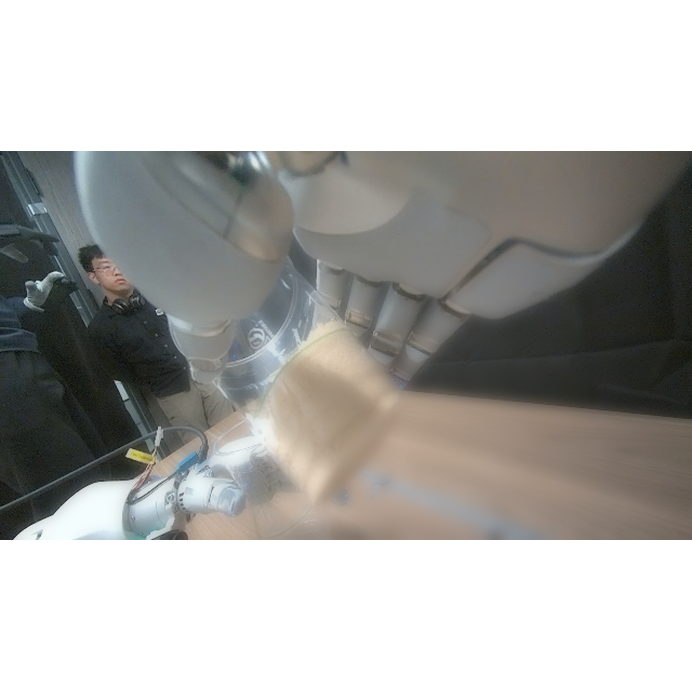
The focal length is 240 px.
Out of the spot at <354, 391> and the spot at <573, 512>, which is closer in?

the spot at <354, 391>

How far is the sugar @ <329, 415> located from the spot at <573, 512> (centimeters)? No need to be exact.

38 cm

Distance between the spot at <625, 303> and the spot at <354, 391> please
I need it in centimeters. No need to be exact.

50 cm

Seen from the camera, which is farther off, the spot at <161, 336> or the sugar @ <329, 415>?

the spot at <161, 336>

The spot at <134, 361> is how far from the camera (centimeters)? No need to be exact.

140 cm

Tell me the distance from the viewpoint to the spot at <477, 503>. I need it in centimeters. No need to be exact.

33 cm

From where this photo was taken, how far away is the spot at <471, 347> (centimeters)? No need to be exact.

51 cm

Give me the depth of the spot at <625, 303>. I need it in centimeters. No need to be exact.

36 cm

